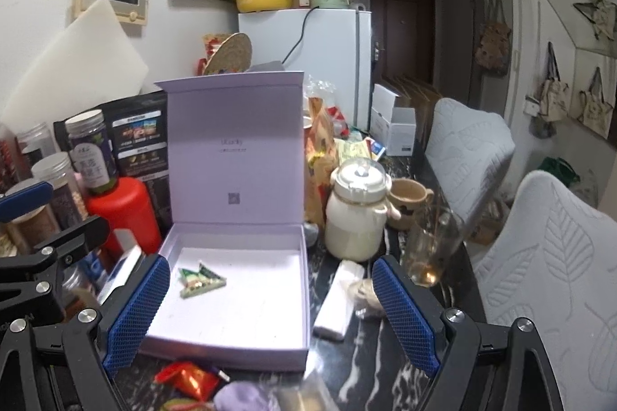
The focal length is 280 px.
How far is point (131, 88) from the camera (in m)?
0.568
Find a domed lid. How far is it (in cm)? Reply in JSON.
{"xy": [361, 178], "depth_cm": 37.7}
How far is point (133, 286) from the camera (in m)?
0.086
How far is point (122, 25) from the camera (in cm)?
52.6
